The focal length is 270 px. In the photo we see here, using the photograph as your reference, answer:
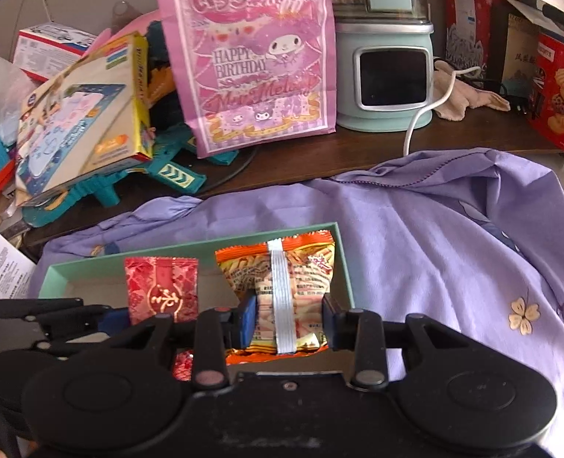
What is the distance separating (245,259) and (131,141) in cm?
29.1

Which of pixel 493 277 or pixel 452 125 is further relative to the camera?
pixel 452 125

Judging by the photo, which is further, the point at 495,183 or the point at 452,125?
the point at 452,125

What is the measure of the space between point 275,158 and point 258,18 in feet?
0.676

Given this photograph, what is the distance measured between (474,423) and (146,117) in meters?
0.465

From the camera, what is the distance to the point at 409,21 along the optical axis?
25.6 centimetres

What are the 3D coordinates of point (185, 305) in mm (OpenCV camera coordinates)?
(-64, 51, 170)

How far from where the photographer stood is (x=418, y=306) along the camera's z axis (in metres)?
0.220

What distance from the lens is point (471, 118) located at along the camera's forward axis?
0.381 m

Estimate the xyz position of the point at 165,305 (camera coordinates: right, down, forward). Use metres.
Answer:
(-0.079, 0.051, 0.169)

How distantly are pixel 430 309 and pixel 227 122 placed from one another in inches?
12.71

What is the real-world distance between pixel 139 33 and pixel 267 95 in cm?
27.2

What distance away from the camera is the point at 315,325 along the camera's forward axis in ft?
0.435

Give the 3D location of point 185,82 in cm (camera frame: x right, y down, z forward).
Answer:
(-11.3, -17.0, 27.1)

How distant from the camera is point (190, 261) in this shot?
0.178 metres

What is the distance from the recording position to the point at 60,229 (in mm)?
414

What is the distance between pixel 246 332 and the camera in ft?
0.348

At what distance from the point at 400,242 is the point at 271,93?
0.805ft

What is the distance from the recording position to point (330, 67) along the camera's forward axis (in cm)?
32.4

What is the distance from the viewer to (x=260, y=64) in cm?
28.0

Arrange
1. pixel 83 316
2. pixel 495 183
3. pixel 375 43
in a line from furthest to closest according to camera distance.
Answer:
pixel 375 43 > pixel 495 183 > pixel 83 316

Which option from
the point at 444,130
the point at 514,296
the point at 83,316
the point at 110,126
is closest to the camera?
the point at 83,316

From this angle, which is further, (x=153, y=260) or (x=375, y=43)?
(x=375, y=43)
